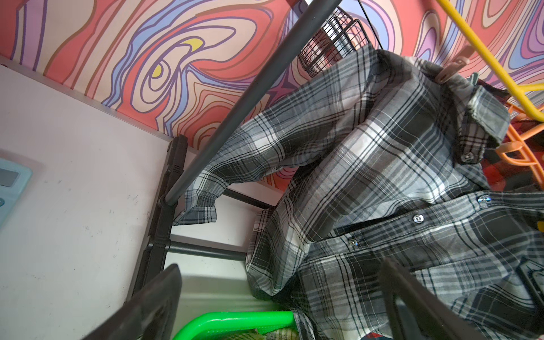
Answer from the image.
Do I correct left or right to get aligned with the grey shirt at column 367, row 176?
right
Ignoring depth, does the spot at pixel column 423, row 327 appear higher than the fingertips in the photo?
no
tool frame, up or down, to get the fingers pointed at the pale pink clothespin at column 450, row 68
up
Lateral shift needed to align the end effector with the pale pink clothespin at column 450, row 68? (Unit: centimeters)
right 24.1 cm
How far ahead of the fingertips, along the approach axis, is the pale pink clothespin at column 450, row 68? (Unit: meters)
0.224 m
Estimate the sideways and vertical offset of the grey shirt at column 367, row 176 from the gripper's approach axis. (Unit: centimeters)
right 13.7 cm / down 4.7 cm
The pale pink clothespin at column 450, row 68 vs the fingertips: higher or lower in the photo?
higher
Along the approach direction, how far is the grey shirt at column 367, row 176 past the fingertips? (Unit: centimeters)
17.6 cm
